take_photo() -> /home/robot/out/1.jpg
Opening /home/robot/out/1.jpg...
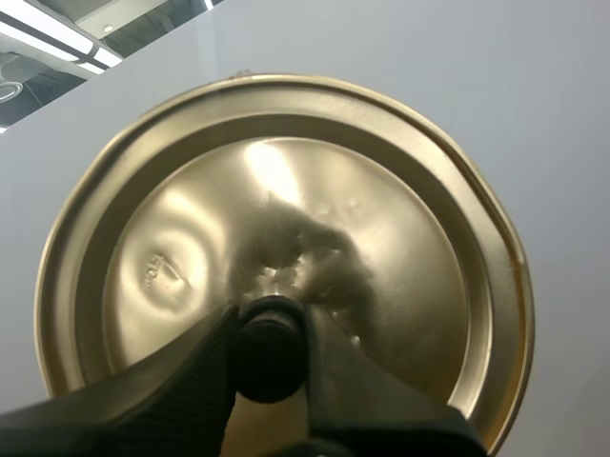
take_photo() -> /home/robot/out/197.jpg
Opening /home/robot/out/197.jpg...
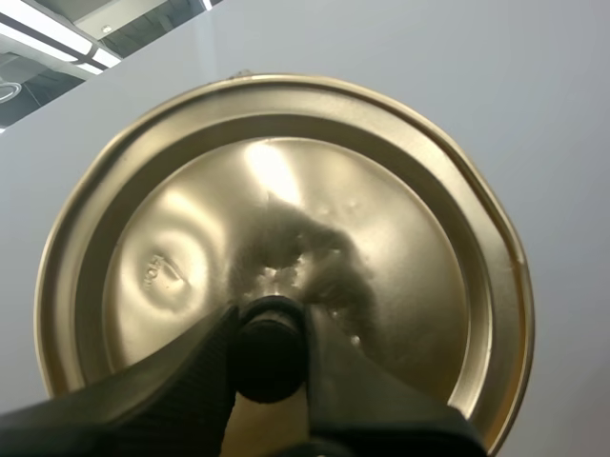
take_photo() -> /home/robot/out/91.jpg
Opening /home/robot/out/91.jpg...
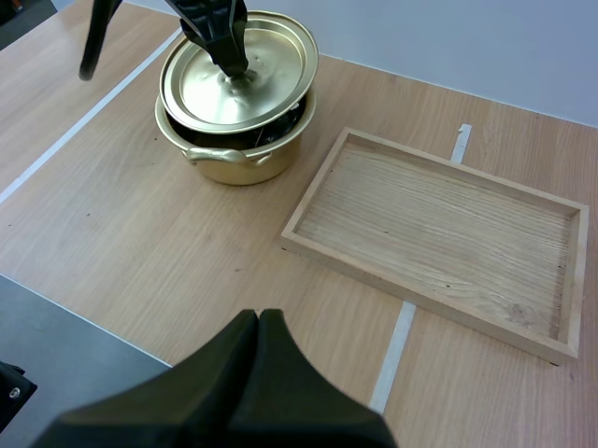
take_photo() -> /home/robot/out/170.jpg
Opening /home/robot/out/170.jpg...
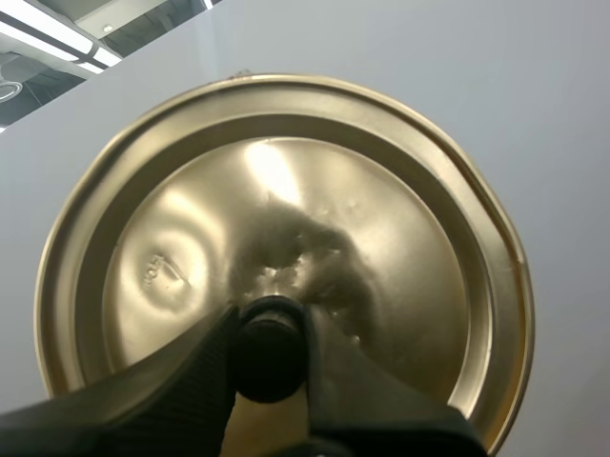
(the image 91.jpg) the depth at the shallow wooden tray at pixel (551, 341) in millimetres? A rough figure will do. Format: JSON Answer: {"value_mm": 289}
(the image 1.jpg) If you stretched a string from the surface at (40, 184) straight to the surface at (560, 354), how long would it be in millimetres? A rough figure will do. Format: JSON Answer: {"value_mm": 626}
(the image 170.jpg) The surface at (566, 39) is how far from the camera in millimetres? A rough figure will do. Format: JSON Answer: {"value_mm": 384}
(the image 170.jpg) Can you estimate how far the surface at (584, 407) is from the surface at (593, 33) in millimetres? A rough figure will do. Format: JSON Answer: {"value_mm": 382}
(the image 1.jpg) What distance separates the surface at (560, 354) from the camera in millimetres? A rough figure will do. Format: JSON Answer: {"value_mm": 409}
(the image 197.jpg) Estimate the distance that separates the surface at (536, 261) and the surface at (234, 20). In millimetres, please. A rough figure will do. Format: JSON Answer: {"value_mm": 420}
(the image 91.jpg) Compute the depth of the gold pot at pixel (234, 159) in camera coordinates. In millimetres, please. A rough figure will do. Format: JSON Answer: {"value_mm": 325}
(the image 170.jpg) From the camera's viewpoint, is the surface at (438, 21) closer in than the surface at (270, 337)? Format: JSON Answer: {"value": false}
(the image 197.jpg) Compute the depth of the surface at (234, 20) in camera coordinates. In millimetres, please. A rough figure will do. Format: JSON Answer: {"value_mm": 413}
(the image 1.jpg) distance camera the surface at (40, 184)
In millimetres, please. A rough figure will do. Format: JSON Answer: {"value_mm": 434}
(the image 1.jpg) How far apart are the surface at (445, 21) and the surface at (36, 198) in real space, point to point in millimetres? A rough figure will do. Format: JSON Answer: {"value_mm": 507}
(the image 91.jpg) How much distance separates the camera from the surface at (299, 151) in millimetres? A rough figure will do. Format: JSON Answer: {"value_mm": 422}
